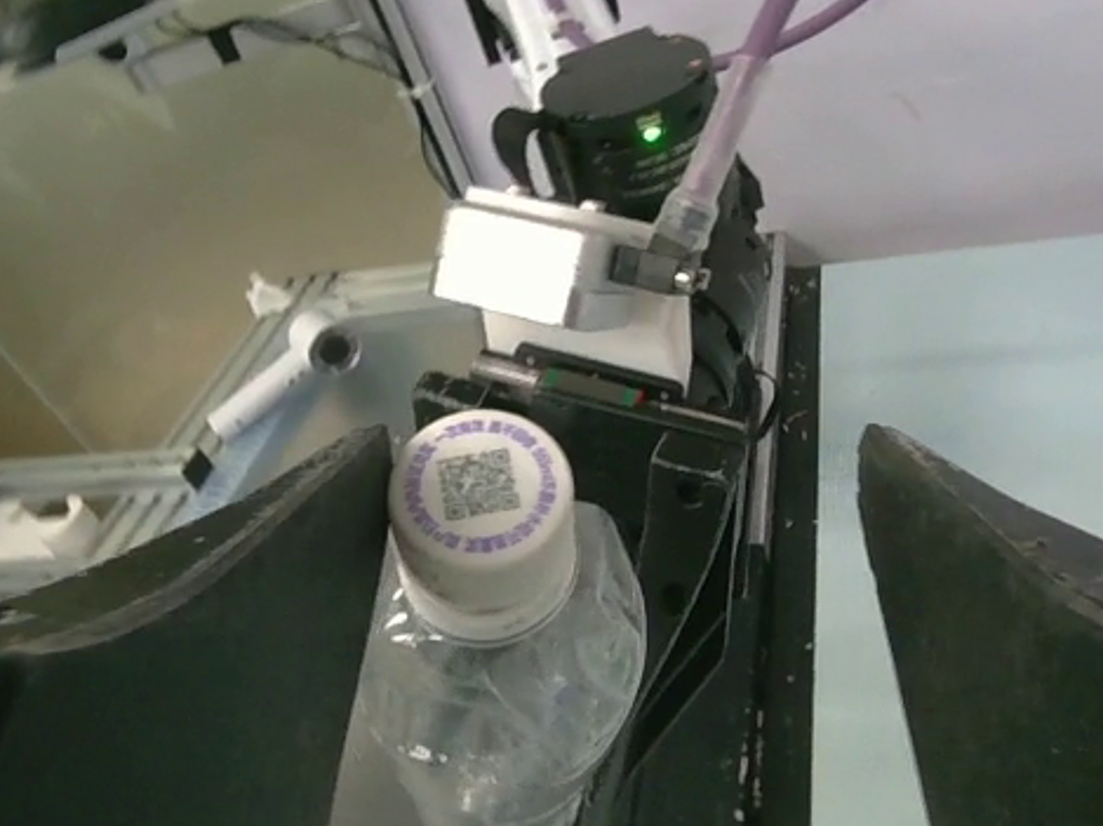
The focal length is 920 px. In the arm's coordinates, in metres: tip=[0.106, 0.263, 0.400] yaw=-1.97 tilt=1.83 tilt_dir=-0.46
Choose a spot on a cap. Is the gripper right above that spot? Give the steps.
Cap: at (485, 490)
Where the gripper would land: below the picture
Offset right in the picture ≈ -0.018 m
Offset up in the picture ≈ -0.015 m, ignoring height (the point only appears above the landing spot because of the viewpoint)
Picture right, in the arm's axes = (cos(yaw), sin(yaw)) = (cos(-1.97), sin(-1.97)) = (-0.389, -0.921)
Picture up, in the arm's axes = (-sin(yaw), cos(yaw)) = (0.921, -0.389)
Move = offset right × picture right + offset up × picture up = -0.018 × (-0.389, -0.921) + (-0.015) × (0.921, -0.389) = (-0.007, 0.022) m
New position = tip + move = (0.106, 0.263) + (-0.007, 0.022) = (0.099, 0.285) m
Distance to move = √((-0.007)² + 0.022²) = 0.023 m
Lined up (within 0.02 m)? 0.023 ≥ 0.02, so no
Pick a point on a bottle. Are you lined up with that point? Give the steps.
Bottle: at (506, 671)
Where the gripper would land: below the picture
Offset right in the picture ≈ -0.032 m
Offset up in the picture ≈ -0.010 m, ignoring height (the point only appears above the landing spot because of the viewpoint)
Picture right, in the arm's axes = (cos(yaw), sin(yaw)) = (cos(-1.97), sin(-1.97)) = (-0.389, -0.921)
Picture up, in the arm's axes = (-sin(yaw), cos(yaw)) = (0.921, -0.389)
Move = offset right × picture right + offset up × picture up = -0.032 × (-0.389, -0.921) + (-0.010) × (0.921, -0.389) = (0.003, 0.033) m
New position = tip + move = (0.106, 0.263) + (0.003, 0.033) = (0.109, 0.296) m
Distance to move = √(0.003² + 0.033²) = 0.033 m
Lined up (within 0.02 m)? 0.033 ≥ 0.02, so no
